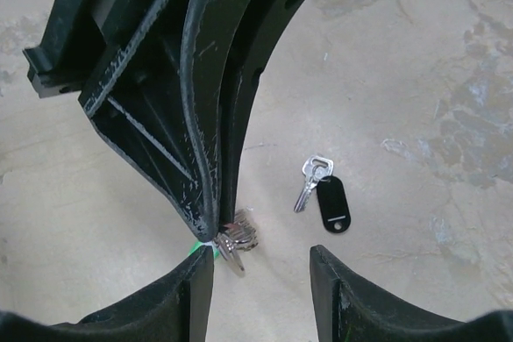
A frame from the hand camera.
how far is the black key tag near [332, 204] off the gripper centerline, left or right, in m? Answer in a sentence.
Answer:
The off-center distance of the black key tag near [332, 204] from the gripper centerline is 0.058 m to the right.
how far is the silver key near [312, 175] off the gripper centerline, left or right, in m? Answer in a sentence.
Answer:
The off-center distance of the silver key near [312, 175] from the gripper centerline is 0.043 m to the right.
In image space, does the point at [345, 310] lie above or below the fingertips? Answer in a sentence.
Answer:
In the photo, the point at [345, 310] is below the fingertips.
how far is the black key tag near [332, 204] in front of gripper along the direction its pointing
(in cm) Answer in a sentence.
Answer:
Along the gripper's pointing direction, the black key tag near [332, 204] lies ahead of the fingertips by 10.2 cm.
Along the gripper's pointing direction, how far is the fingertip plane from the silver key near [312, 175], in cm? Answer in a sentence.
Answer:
Along the gripper's pointing direction, the silver key near [312, 175] lies ahead of the fingertips by 12.8 cm.
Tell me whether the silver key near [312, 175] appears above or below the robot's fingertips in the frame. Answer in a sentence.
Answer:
The silver key near [312, 175] appears above the robot's fingertips in the frame.
